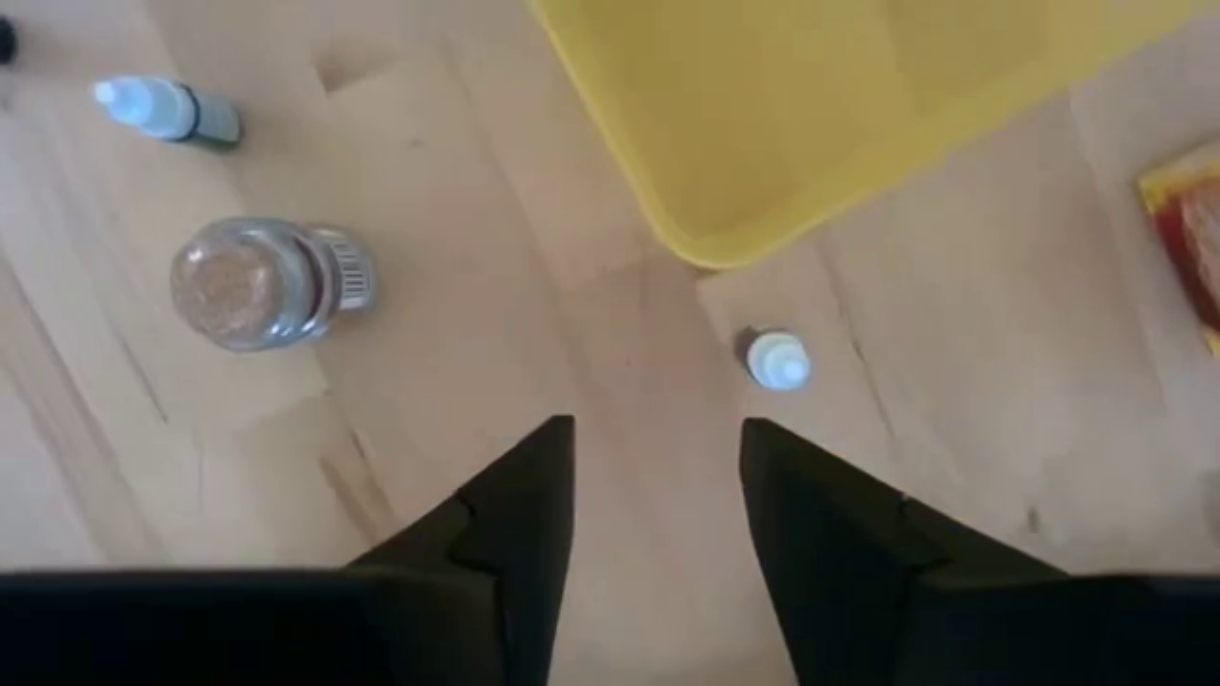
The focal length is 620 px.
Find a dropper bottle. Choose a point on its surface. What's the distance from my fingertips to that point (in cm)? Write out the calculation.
Where the fingertips would meet: at (666, 445), depth ≈ 10.9 cm
Dropper bottle: at (776, 359), depth ≈ 18.2 cm
Forward = object depth − fingertip depth = 18.2 − 10.9 = 7.3 cm
Right of the fingertips ≈ 4.0 cm
Down from the fingertips ≈ -1.3 cm
Total distance = √(forward² + right² + down²) = √(7.3² + 4.0² + (-1.3)²) = 8.4 cm
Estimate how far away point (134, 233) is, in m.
0.231
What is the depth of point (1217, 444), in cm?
22.2
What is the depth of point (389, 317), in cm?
23.1
